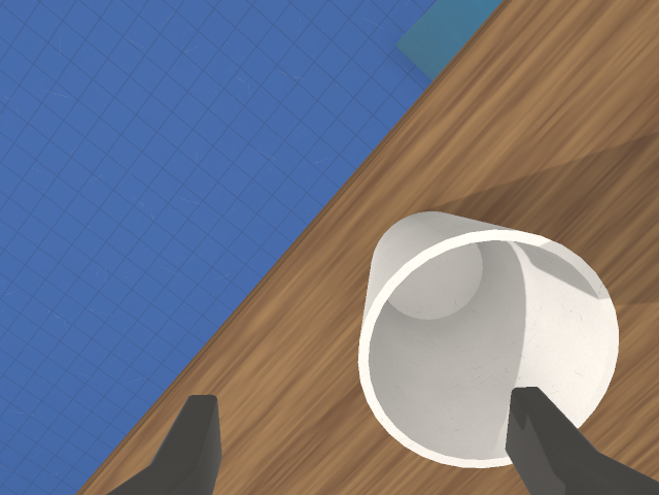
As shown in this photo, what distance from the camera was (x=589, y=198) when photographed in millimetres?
224

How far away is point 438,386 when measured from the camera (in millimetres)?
188

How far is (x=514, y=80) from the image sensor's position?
0.211 metres

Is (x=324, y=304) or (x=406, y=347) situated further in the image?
(x=324, y=304)

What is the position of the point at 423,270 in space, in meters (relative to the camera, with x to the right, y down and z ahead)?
(0.043, 0.010, 0.228)

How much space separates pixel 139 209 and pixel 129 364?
1.252 ft

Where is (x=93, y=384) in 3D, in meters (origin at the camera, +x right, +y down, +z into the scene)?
(-0.575, 0.332, 1.225)

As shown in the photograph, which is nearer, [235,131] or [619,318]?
[619,318]

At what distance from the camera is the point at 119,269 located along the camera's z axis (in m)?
1.152

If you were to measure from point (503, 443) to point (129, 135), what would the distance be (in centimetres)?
107.8

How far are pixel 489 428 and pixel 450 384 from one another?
25 mm

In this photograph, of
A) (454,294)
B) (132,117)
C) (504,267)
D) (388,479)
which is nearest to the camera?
(504,267)

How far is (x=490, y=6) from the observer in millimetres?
531

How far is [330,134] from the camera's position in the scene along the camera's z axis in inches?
42.47

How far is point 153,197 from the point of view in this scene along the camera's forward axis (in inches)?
43.71

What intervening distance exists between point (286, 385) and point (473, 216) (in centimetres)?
12.0

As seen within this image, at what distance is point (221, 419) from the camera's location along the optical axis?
0.251m
